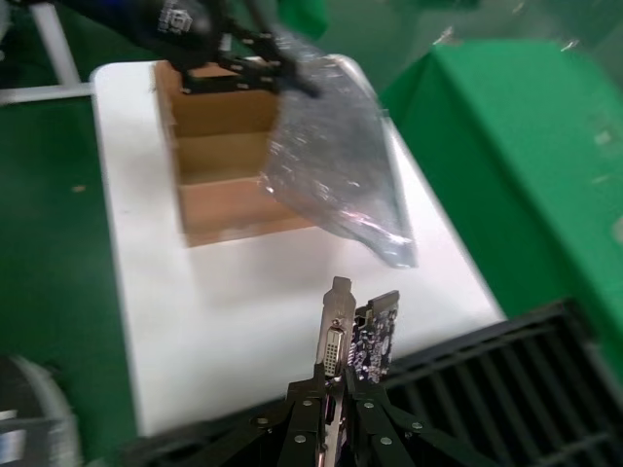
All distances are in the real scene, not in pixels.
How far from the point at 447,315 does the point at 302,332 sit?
0.843 ft

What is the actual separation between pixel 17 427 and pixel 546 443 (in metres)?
0.984

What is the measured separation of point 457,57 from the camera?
1.087 meters

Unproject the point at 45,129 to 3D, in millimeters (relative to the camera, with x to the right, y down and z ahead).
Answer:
(-1060, -420, 1490)

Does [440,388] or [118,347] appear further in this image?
[118,347]

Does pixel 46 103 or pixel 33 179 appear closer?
pixel 33 179

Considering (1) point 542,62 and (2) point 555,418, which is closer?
(2) point 555,418

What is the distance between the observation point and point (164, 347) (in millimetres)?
521

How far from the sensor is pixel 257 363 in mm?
541

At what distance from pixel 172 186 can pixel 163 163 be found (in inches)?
2.00

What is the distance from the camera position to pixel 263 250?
2.079ft

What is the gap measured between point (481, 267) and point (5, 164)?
5.456ft

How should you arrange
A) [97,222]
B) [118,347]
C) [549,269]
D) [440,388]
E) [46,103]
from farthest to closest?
1. [46,103]
2. [97,222]
3. [118,347]
4. [549,269]
5. [440,388]

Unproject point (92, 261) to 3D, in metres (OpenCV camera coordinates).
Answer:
(-0.749, 0.086, 1.285)

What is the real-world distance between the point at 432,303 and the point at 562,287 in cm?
40.8

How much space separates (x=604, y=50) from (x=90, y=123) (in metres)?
3.627

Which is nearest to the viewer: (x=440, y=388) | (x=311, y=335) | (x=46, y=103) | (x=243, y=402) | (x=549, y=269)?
(x=440, y=388)

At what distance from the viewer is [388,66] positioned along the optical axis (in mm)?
2188

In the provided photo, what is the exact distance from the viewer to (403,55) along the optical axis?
89.87 inches

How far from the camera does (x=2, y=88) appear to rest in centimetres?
150.5

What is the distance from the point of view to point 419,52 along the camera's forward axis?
2342 millimetres

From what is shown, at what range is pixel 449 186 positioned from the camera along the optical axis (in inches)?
43.78

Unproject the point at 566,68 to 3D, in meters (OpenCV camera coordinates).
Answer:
(0.810, -0.538, 1.210)
